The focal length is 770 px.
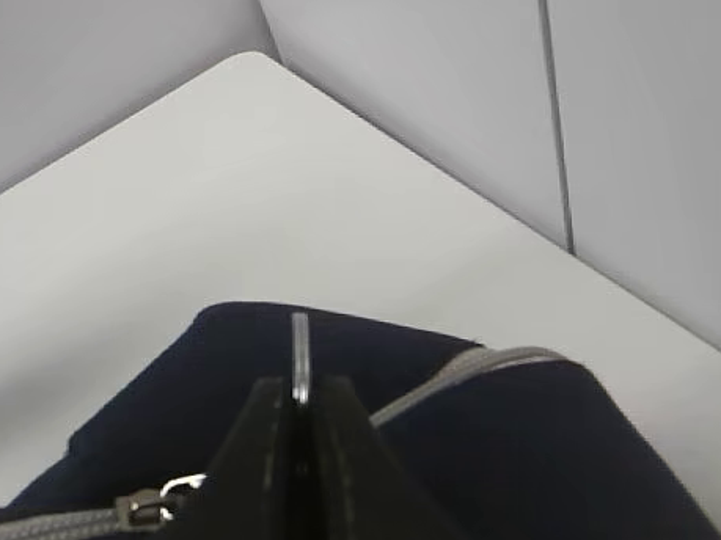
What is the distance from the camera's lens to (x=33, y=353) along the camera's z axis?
49.6 cm

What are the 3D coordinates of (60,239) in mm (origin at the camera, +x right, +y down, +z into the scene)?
(-233, -24, 586)

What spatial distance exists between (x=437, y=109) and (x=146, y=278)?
22.3 centimetres

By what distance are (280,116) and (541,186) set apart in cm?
26.6

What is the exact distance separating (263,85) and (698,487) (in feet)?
1.559

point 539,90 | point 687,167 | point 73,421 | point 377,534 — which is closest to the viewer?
point 377,534

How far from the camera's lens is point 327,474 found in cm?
8.8

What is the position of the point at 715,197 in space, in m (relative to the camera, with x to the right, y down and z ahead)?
(0.131, -0.027, 0.298)

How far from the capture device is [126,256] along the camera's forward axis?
0.542 m

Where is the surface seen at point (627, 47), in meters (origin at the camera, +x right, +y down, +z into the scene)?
(0.099, -0.083, 0.295)

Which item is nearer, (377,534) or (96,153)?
(377,534)

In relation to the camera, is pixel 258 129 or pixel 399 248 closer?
pixel 399 248

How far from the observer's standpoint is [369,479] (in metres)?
0.087

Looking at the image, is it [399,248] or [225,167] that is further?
[225,167]

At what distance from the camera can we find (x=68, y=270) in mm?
552

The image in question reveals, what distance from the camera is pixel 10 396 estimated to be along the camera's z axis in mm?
473

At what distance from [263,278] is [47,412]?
0.152m

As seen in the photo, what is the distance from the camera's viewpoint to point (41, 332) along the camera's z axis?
51.0 centimetres

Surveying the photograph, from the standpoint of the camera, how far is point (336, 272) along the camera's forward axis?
46.4 centimetres

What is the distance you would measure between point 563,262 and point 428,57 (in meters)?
0.141

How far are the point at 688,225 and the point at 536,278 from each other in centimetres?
10.1

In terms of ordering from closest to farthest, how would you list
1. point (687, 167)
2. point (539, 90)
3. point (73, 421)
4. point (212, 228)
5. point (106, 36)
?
point (687, 167)
point (539, 90)
point (73, 421)
point (212, 228)
point (106, 36)

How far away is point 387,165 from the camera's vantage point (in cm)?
52.2
